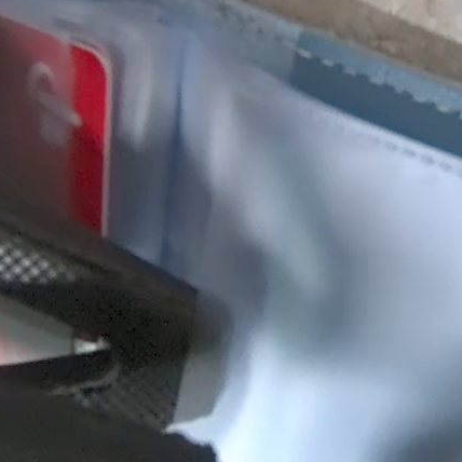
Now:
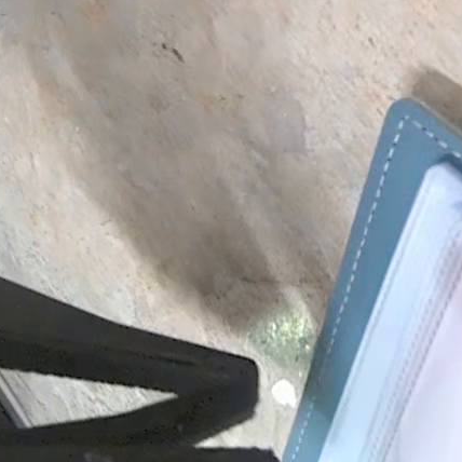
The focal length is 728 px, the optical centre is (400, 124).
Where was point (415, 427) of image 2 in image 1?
out of view
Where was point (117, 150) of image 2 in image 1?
out of view
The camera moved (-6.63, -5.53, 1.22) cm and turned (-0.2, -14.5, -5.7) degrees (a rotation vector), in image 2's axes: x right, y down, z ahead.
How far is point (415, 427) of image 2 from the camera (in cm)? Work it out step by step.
Same point in image 1: out of view, so can't triangulate
Depth by eye ~ 13.5 cm
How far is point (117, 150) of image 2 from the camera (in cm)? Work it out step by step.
Same point in image 1: out of view, so can't triangulate
Depth by eye ~ 21.2 cm
